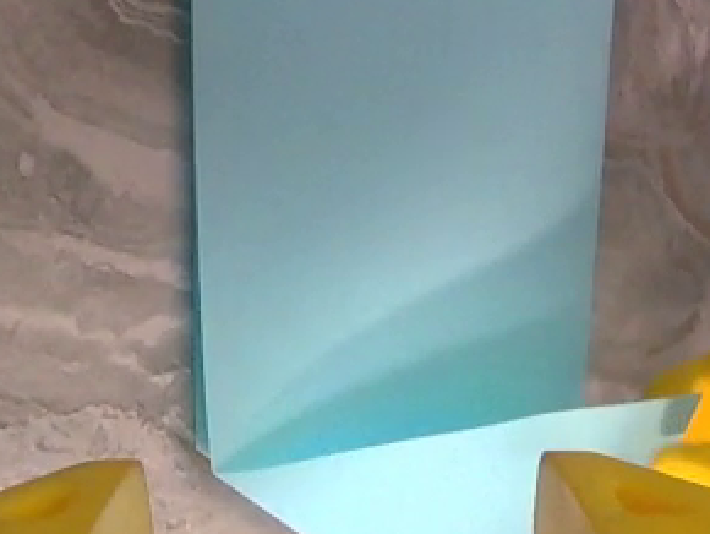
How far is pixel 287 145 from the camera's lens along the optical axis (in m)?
0.15

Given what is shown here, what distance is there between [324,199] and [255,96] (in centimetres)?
2.3

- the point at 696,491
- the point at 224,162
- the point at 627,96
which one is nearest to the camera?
the point at 696,491

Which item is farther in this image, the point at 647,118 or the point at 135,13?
the point at 647,118

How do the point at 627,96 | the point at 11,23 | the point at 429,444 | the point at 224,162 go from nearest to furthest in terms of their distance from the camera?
the point at 11,23 < the point at 224,162 < the point at 429,444 < the point at 627,96

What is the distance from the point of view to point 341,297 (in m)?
0.17

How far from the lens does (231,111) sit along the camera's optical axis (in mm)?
141

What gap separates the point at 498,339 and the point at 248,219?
7.0cm

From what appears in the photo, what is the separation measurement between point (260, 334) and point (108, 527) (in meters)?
0.07

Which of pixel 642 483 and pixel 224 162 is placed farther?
pixel 224 162

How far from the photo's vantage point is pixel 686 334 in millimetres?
251

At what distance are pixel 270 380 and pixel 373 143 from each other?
0.04 m

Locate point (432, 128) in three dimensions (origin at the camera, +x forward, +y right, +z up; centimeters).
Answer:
(17.0, 1.4, 2.5)

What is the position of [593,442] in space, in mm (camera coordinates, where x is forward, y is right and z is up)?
(204, 49, -35)

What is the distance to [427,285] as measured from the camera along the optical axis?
179 mm

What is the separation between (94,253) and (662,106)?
144mm

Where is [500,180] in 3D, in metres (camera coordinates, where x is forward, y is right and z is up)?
(0.187, 0.028, 0.017)

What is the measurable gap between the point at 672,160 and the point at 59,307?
15.4 centimetres

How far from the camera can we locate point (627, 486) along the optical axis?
8.5 centimetres

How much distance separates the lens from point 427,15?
163 mm

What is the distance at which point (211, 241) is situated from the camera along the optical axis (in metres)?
0.14

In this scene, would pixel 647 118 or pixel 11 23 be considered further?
pixel 647 118

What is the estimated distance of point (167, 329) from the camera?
14.2 cm
